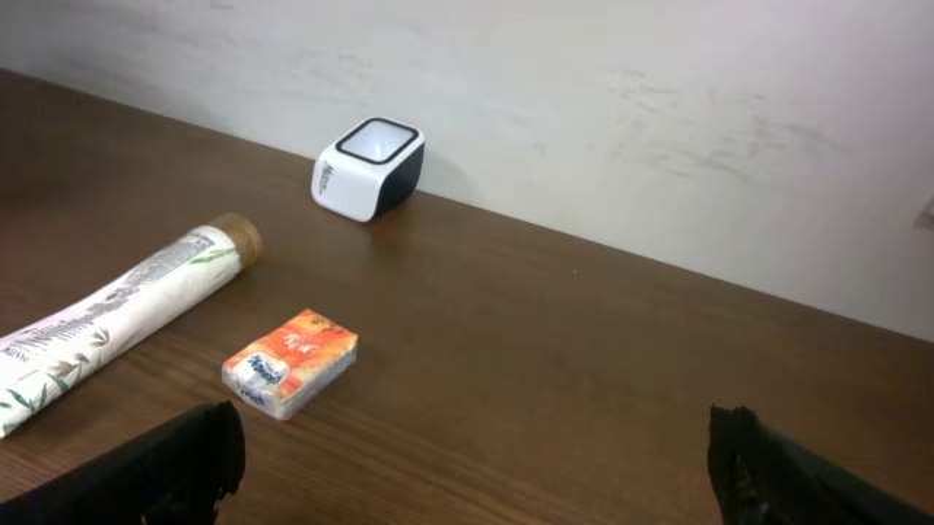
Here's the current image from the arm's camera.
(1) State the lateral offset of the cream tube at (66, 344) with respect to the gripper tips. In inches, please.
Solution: left 9.1
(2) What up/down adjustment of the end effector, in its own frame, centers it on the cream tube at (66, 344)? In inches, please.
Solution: down 3.4
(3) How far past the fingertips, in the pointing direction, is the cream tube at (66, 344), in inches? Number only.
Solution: 6.1
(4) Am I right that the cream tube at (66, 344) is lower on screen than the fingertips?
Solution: no
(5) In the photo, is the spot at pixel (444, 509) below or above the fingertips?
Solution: below
